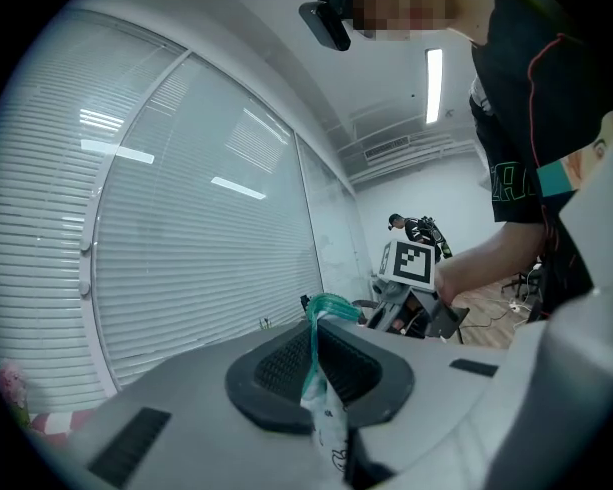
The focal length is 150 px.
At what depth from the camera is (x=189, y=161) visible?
1.443 ft

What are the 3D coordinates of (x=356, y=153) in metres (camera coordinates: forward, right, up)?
(2.812, 1.050, 1.943)

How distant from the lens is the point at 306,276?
91.4 centimetres

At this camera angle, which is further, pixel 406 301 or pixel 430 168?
pixel 430 168

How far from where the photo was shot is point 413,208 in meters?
2.58

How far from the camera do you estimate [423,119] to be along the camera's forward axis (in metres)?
1.84

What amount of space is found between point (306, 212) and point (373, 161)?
2319 millimetres

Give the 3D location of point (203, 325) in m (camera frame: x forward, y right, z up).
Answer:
(0.388, -0.320, -0.250)

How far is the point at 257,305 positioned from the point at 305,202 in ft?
2.63

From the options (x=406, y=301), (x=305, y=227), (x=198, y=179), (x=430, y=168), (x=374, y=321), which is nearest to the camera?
(x=406, y=301)

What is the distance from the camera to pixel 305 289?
0.87 m

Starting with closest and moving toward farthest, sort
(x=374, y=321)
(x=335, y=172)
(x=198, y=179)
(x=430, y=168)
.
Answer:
(x=374, y=321), (x=198, y=179), (x=335, y=172), (x=430, y=168)

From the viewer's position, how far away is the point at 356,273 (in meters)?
1.84

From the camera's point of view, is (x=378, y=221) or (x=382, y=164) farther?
(x=378, y=221)

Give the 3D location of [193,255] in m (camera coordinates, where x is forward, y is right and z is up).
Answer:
(0.419, -0.359, -0.034)

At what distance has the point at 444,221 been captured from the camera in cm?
226.4

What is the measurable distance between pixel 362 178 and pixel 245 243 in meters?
2.97

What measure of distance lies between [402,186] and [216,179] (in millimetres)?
3349

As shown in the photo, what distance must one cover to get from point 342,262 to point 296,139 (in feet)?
4.20

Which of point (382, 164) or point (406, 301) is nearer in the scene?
point (406, 301)

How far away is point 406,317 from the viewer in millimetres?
166

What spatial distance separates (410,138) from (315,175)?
2394mm

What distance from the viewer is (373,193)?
3013 millimetres
